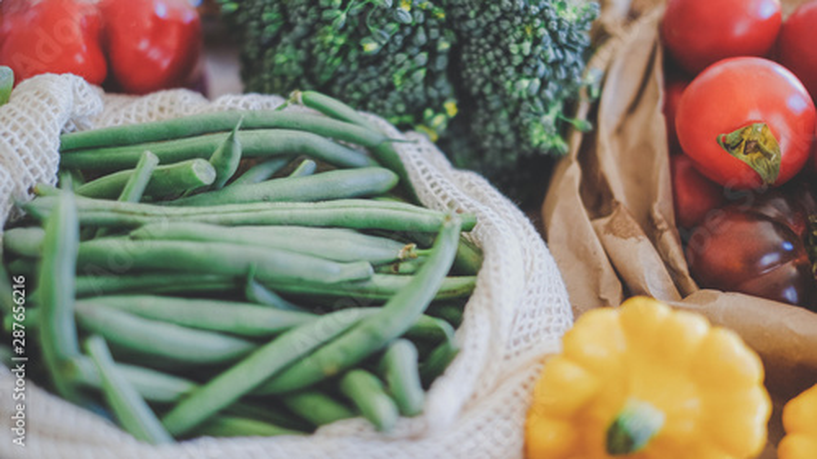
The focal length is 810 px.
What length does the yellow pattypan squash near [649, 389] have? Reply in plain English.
The physical length of the yellow pattypan squash near [649, 389] comes to roughly 6.2 cm.
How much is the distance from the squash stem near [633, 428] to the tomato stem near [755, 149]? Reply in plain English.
distance from the squash stem near [633, 428] to the tomato stem near [755, 149] is roughly 11.9 cm
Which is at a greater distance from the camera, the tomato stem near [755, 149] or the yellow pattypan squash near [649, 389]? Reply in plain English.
Of the two, the tomato stem near [755, 149] and the yellow pattypan squash near [649, 389], the farther is the tomato stem.
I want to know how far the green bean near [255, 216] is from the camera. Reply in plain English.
From the viewpoint of this photo, the green bean near [255, 216] is 23.8 cm away.
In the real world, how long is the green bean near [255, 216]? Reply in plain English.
The real-world length of the green bean near [255, 216] comes to approximately 13.3 cm.
